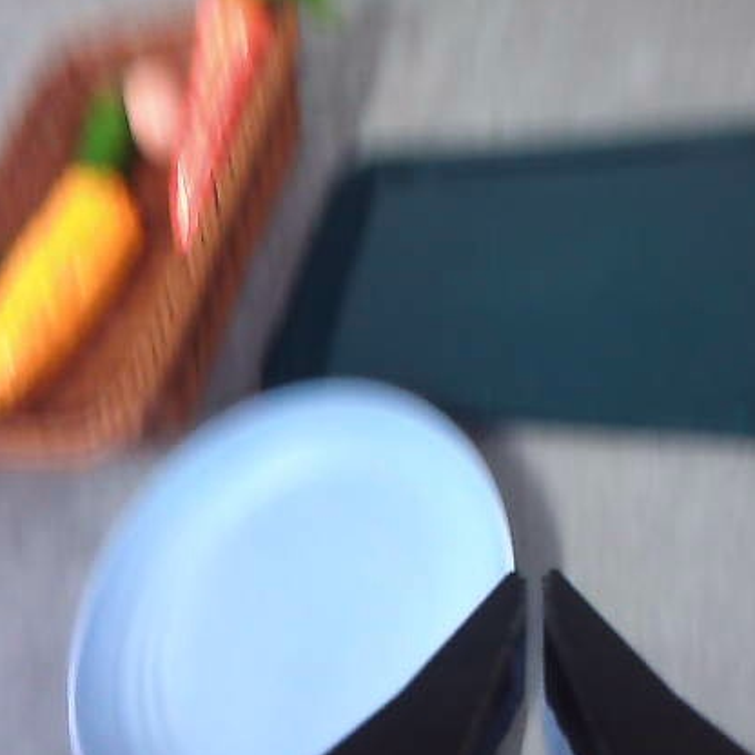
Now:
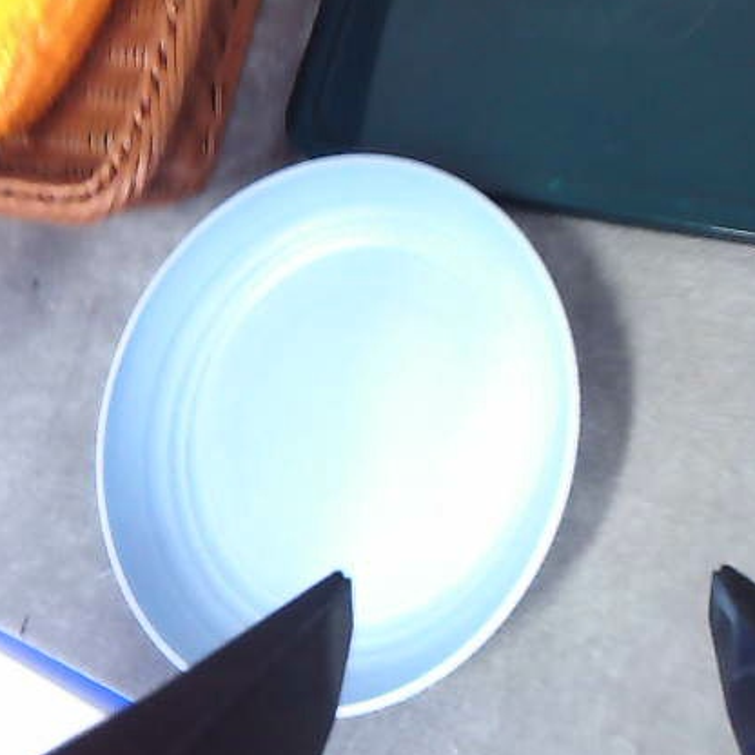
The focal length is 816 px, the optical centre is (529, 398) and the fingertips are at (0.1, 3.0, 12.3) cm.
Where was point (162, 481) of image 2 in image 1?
[129, 686]
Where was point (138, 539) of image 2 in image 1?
[103, 746]
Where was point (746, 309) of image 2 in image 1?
[649, 489]
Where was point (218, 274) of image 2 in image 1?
[193, 497]
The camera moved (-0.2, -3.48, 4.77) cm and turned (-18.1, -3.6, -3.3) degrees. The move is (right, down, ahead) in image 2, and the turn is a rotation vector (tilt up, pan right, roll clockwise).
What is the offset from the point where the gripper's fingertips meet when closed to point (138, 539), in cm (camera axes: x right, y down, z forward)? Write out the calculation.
Match in image 1: (103, 746)
Lens distortion: small
Corrected for the turn = (103, 746) rotated by (18.1, 3.6, 3.3) degrees = (184, 443)
Disparity in y = 443 - 539 = -96 px
Pixels from centre = 443 - 398 = 45 px
Depth = (focal length * move down - pixels from centre * move ahead) / disparity = (816 * (-3.48) - 45 * 4.77) / (-96) = (-2839.68 - 214.65) / (-96) = -3054.33 / (-96) = 31.8 cm
Right of the camera = (x - centre x) * depth / focal length = (138 - 529) * 31.8 / 816 = -15.2 cm
Down from the camera = (y - centre y) * depth / focal length = (539 - 398) * 31.8 / 816 = 5.5 cm
Offset = (right, down, depth) - fingertips = (-15.2, 5.5, 31.8) - (0.1, 3.0, 12.3) = (-15.3, 2.5, 19.5) cm
Is that point where the fingertips would close? no
